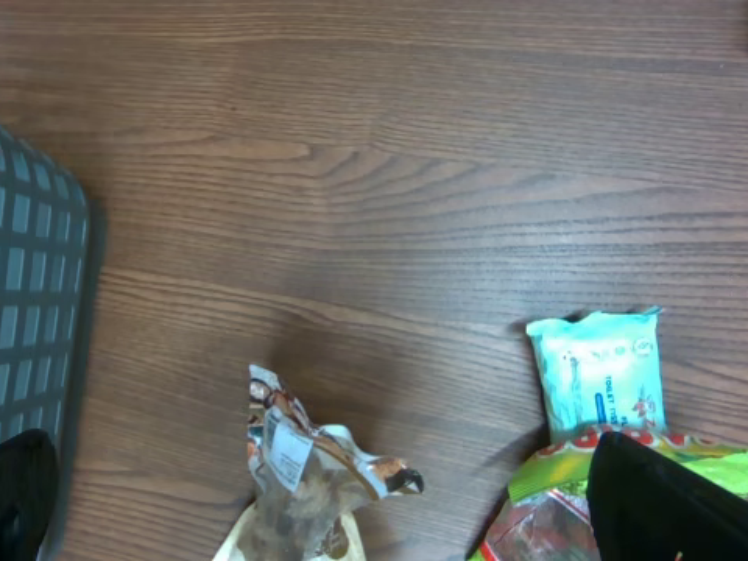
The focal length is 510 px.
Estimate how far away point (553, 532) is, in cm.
32.4
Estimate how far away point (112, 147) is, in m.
0.432
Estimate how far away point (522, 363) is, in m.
0.365
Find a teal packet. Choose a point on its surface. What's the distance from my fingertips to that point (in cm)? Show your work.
Where the fingertips would meet: pixel (310, 461), depth: about 9.5 cm
Teal packet: pixel (596, 351), depth: about 32.5 cm
Ahead = object depth - fingertip depth = 32.5 - 9.5 = 23.0 cm
Right of the fingertips: about 18.2 cm
Down from the fingertips: about 1.1 cm
Straight-line distance = sqrt(ahead^2 + right^2 + down^2) = sqrt(23.0^2 + 18.2^2 + 1.1^2) = 29.4 cm
